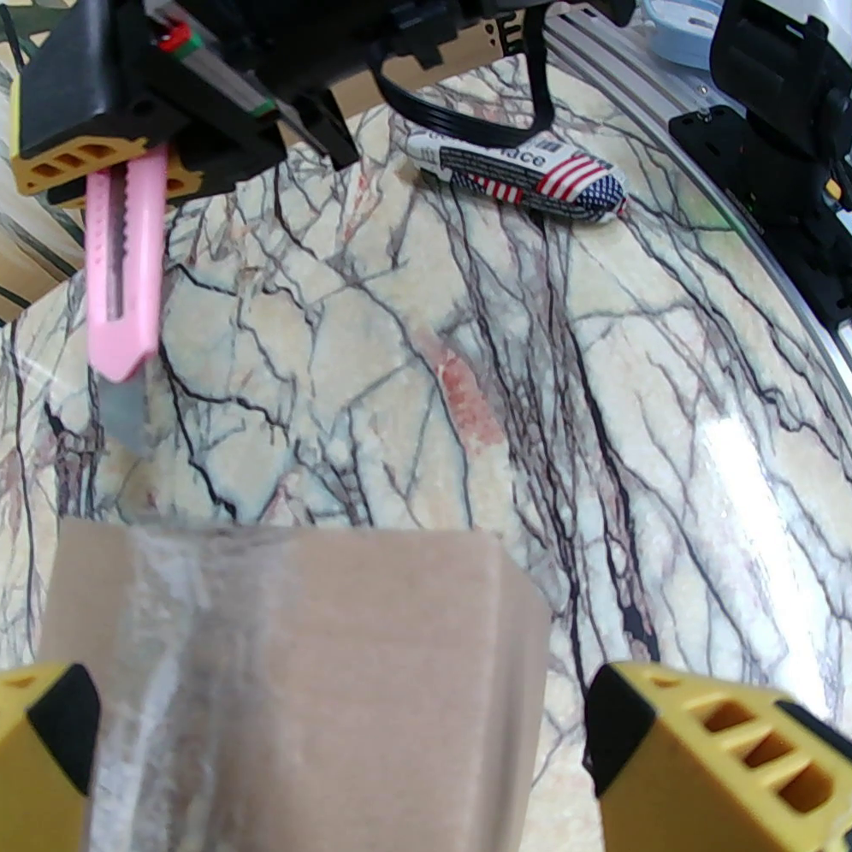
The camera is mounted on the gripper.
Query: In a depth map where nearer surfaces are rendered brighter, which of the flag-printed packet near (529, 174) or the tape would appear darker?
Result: the flag-printed packet
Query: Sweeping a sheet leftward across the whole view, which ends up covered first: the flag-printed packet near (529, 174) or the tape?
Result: the flag-printed packet
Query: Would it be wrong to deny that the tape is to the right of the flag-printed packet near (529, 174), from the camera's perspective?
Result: no
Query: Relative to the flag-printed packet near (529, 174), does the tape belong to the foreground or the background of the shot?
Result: the foreground
